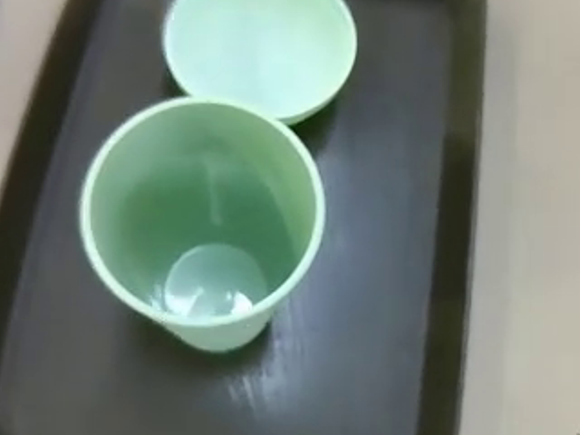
> how far is pixel [339, 71] from pixel [443, 225] in real life
Report lengths in m. Answer in JSON.
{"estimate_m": 0.116}
> How far does the camera sit from pixel [339, 71]? Report lengths in m. Answer in JSON.
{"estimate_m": 0.381}
> I'd like to know the distance between pixel [22, 417] and pixel [477, 218]. Report lengths in m. Answer in JSON.
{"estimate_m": 0.310}
